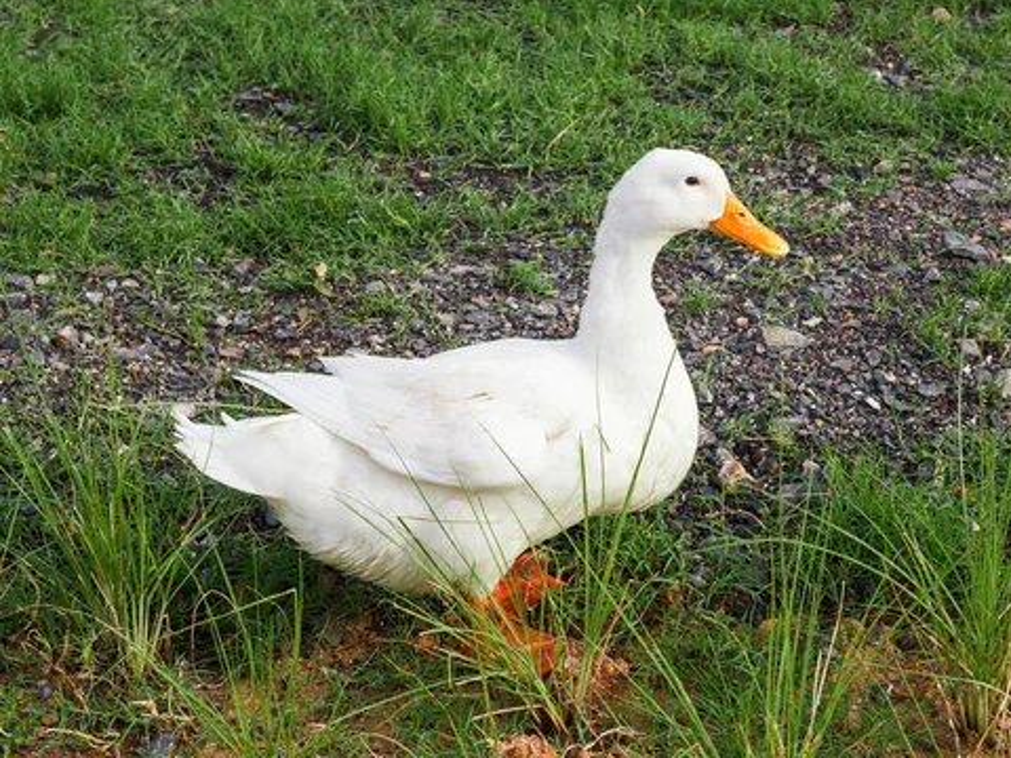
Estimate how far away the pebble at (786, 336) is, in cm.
471.5
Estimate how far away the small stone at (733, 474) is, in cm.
421.9
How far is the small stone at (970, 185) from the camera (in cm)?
541.4
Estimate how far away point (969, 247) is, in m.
5.078
